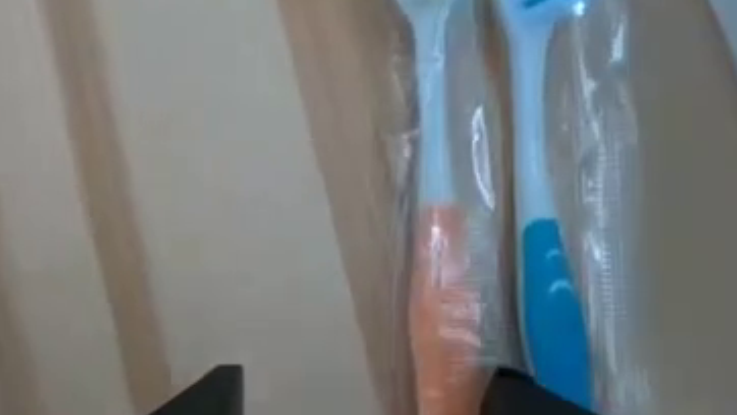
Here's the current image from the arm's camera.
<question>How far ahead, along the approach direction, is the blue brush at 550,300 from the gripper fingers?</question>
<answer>1.4cm</answer>
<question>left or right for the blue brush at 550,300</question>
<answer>right</answer>
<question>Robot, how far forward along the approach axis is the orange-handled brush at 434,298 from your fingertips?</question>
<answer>1.9cm</answer>
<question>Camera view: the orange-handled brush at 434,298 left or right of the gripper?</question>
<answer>right</answer>
